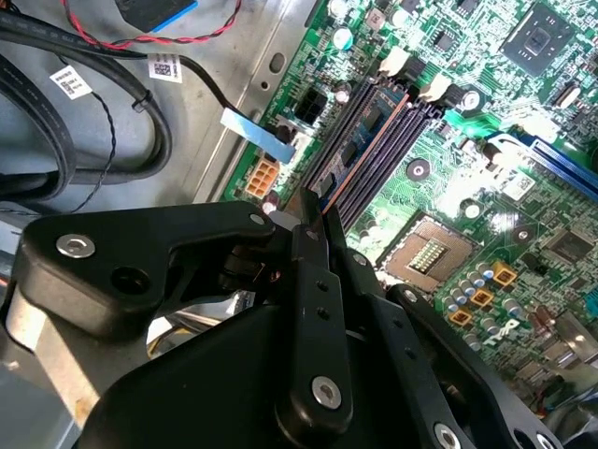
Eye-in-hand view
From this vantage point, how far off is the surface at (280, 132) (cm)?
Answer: Approx. 17 cm
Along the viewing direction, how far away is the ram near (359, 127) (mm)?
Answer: Approx. 170 mm
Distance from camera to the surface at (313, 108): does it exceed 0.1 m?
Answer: Yes
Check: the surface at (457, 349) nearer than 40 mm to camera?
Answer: No
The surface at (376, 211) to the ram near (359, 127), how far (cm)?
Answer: Approx. 5 cm
